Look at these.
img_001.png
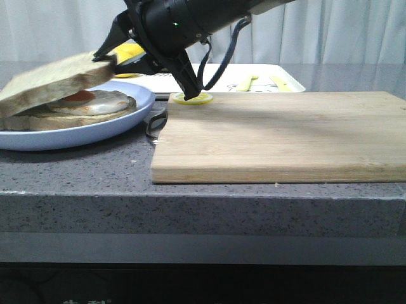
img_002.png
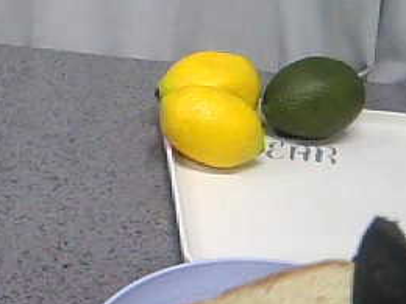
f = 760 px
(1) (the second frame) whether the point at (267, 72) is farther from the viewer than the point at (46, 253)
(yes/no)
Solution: Yes.
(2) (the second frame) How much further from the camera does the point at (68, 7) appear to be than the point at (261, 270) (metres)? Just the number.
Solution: 0.292
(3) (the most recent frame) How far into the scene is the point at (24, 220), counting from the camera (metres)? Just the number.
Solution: 0.474
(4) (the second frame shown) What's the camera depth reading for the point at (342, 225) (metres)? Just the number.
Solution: 0.539
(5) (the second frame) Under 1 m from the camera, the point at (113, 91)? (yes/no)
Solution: Yes.
